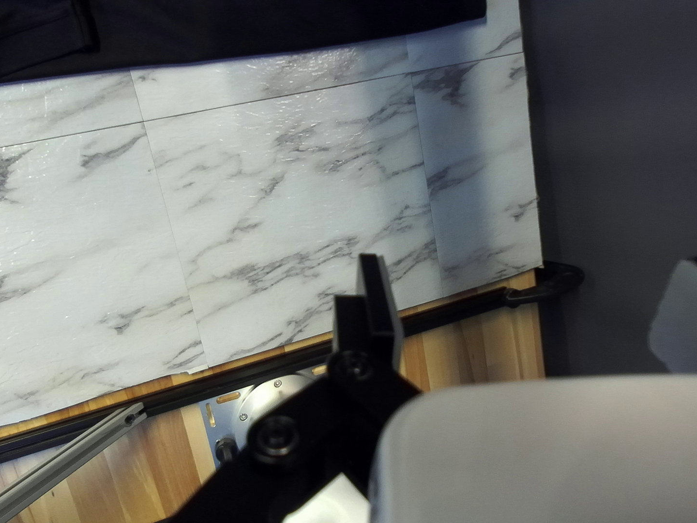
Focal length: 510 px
is the spot at (154, 102) behind the spot at (567, 459) depth-wise
Write 1 for yes and 0 for no.
=> 1
Could you tell me how far apart the spot at (67, 252) and the shirt seen at (247, 29) really are? In m, please. Leave out the unit.
=> 0.293
Which is further off, the spot at (67, 252) or the spot at (310, 243)?
=> spot at (310, 243)
Checking: how far is the shirt seen at (247, 29) from my camera right now? In m, please. Leave out the unit.
=> 0.519
Find the distance between the spot at (261, 407) and the spot at (567, 459). In m, please. Leave out the unit.
=> 0.541
Guess how far the spot at (261, 407) is from the lens. In m, please. Leave out the unit.
=> 0.577
How far does the spot at (420, 235) sit from the spot at (622, 38)? In m, please. Leave out the unit.
=> 0.296
Tell me how far into the scene the spot at (420, 235) sits, measured from the camera. In m, please. Leave out the unit.
=> 0.637
